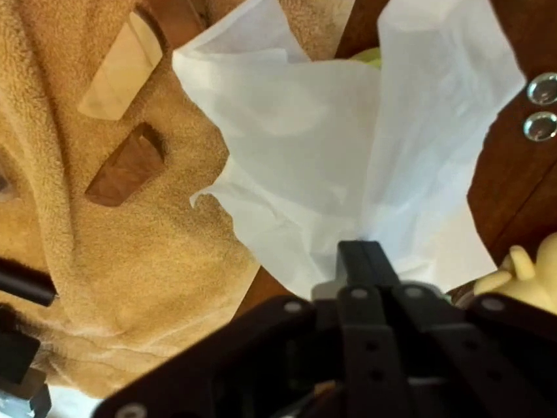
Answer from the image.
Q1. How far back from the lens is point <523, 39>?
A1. I'd estimate 9.9 inches.

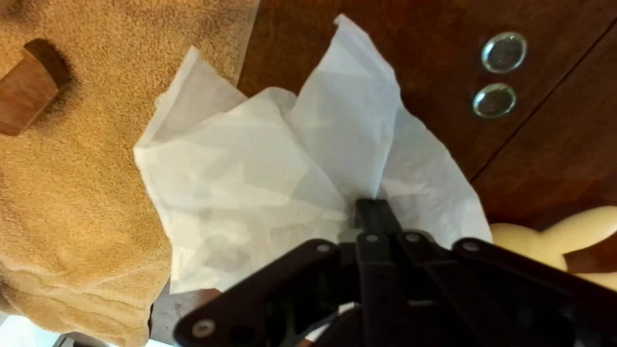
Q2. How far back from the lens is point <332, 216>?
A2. I'd estimate 6.9 inches.

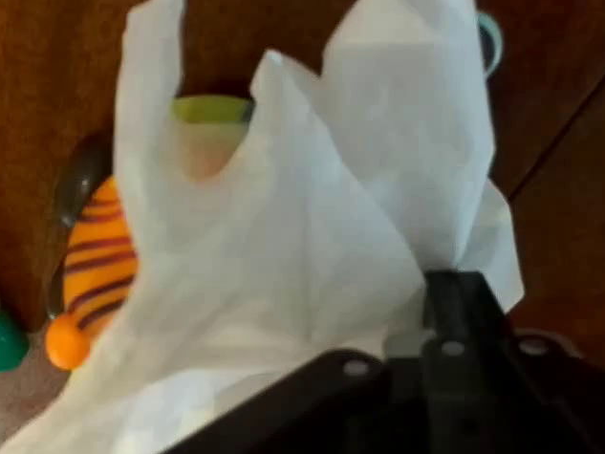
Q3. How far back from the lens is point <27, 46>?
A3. I'd estimate 7.6 inches.

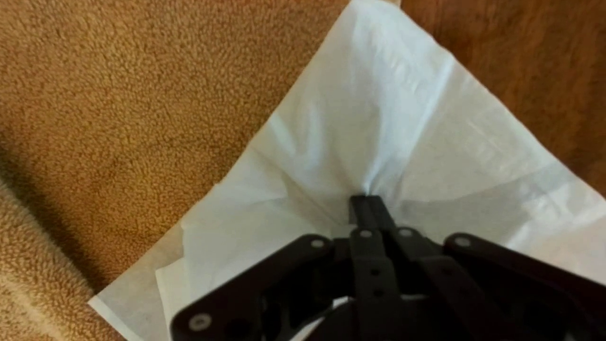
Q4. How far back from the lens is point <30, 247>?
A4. I'd estimate 6.3 inches.

